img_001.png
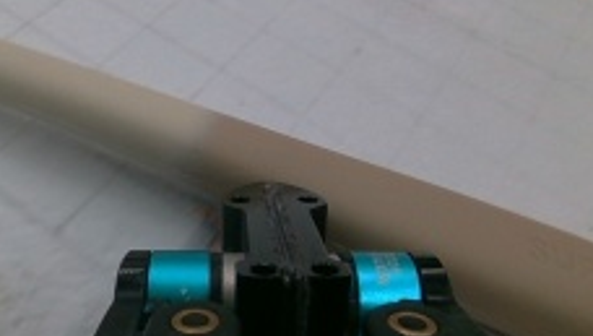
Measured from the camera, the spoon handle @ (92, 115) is 11.7 centimeters away.
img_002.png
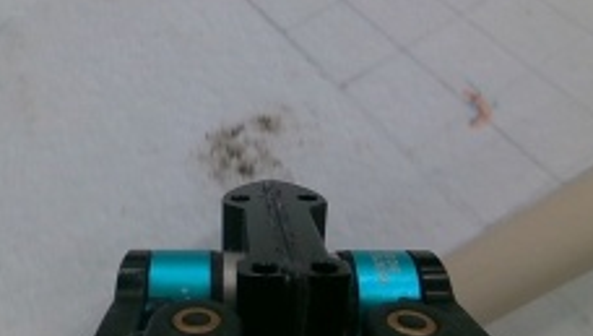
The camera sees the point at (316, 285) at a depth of 7.5 centimeters.
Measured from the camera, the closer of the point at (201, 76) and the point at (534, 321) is the point at (534, 321).
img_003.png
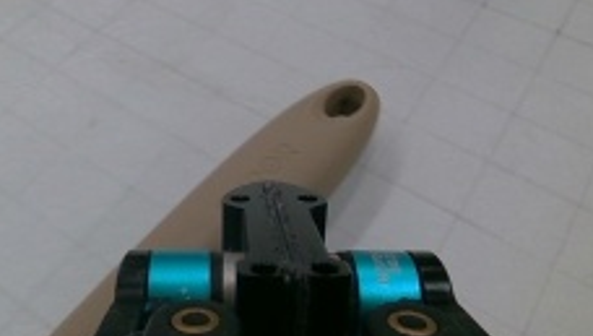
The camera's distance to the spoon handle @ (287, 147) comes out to 13.0 centimeters.
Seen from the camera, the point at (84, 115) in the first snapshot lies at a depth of 11.7 centimeters.
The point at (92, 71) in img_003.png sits 16.5 centimeters from the camera.
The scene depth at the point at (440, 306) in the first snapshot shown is 7.7 centimeters.
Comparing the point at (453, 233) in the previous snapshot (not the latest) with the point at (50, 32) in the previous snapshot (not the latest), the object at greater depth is the point at (50, 32) in the previous snapshot (not the latest).
